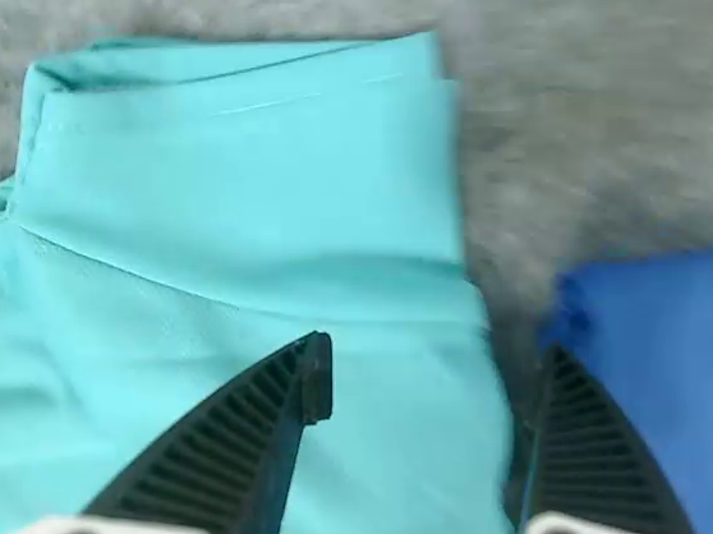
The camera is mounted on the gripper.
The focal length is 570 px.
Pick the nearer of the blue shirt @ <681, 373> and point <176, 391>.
The blue shirt @ <681, 373>, by the look of it.
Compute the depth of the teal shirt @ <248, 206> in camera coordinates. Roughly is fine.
About 19 cm.
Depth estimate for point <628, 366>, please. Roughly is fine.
Looks like 16 cm.
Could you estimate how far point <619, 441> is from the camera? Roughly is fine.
It's about 9 cm away.
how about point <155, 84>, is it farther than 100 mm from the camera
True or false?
True.
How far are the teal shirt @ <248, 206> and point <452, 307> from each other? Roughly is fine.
Roughly 8 cm.
